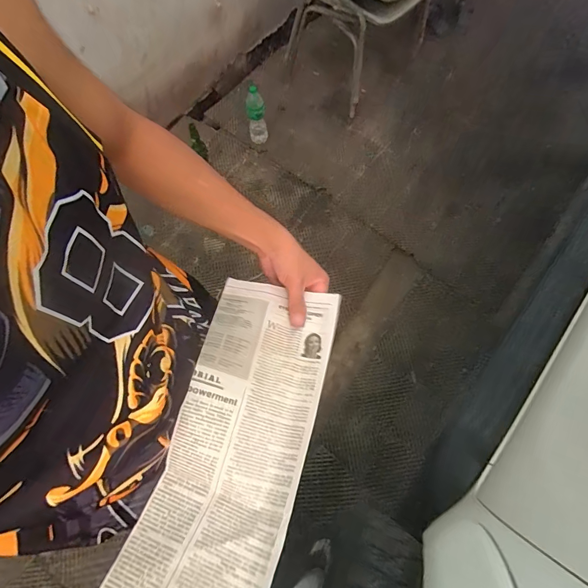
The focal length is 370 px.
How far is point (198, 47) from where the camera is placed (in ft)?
5.219

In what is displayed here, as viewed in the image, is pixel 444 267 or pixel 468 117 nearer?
pixel 444 267

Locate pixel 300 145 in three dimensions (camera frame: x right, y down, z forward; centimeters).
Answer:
(3.0, -67.5, 168.2)

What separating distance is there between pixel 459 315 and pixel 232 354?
1.186 metres

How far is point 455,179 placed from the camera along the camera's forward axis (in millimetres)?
1630

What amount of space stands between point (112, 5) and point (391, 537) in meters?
1.744

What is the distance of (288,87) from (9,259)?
182.8 centimetres

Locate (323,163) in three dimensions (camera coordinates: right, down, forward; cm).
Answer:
(13.1, -58.3, 165.6)

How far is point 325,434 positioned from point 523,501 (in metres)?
0.612

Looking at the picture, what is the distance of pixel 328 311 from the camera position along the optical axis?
0.501 metres

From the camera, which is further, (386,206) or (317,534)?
(386,206)

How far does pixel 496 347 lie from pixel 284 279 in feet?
3.675

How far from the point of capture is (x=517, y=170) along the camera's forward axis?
5.174ft

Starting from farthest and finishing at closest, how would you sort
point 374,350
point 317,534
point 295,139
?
point 295,139
point 374,350
point 317,534

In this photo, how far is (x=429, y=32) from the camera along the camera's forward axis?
1769mm

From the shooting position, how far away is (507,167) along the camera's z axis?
5.261 feet

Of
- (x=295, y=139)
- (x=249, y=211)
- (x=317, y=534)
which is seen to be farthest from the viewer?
(x=295, y=139)

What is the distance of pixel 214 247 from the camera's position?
152.5 centimetres

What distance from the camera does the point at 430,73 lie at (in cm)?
179.1

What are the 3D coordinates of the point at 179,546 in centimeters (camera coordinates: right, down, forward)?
(-11.4, 25.2, 36.9)

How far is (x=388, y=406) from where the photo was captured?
51.70 inches

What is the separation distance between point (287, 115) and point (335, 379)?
1223 millimetres

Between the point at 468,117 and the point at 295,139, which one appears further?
the point at 468,117
